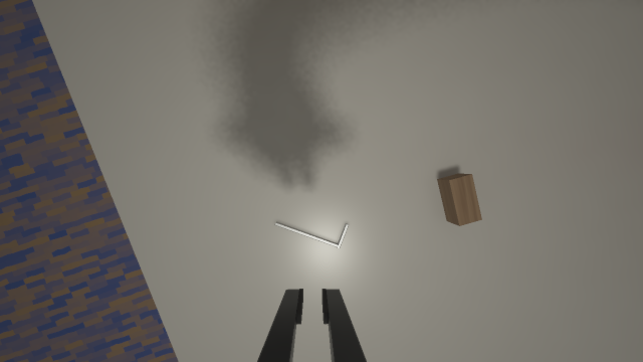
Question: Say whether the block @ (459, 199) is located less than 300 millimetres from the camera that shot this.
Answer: yes

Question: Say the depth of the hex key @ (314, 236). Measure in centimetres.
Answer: about 23.2 centimetres

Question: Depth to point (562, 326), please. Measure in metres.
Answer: about 0.258 metres

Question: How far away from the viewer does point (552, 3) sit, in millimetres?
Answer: about 236 millimetres

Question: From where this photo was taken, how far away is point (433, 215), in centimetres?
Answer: about 24.2 centimetres

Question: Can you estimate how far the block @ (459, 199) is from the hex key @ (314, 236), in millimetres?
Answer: about 147 millimetres

